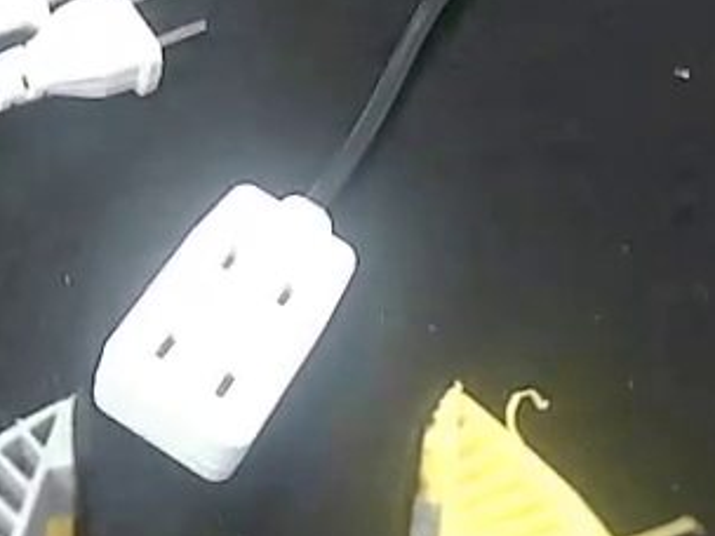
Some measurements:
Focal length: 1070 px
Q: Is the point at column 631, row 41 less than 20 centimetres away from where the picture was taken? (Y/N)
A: N
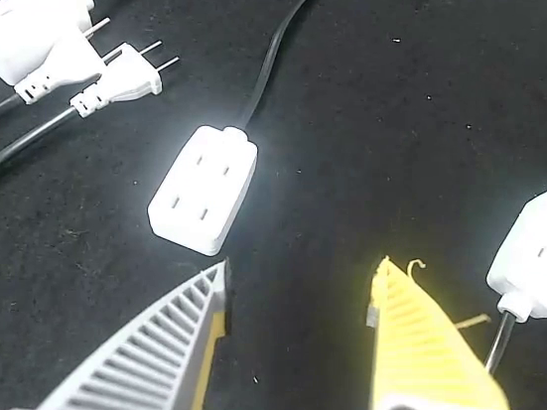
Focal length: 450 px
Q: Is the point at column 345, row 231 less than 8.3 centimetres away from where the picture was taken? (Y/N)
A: N
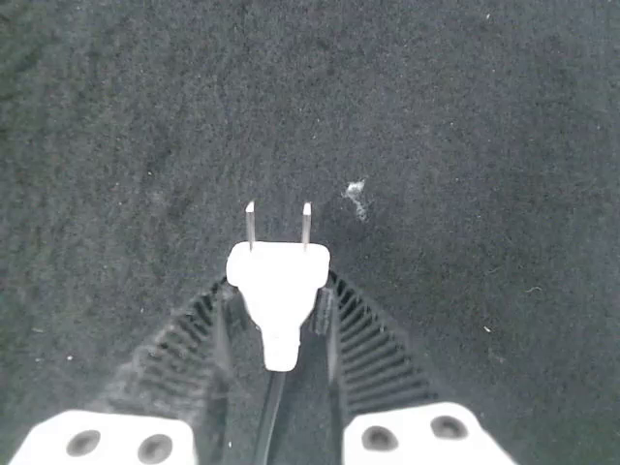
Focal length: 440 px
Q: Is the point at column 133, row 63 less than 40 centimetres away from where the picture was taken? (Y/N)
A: Y
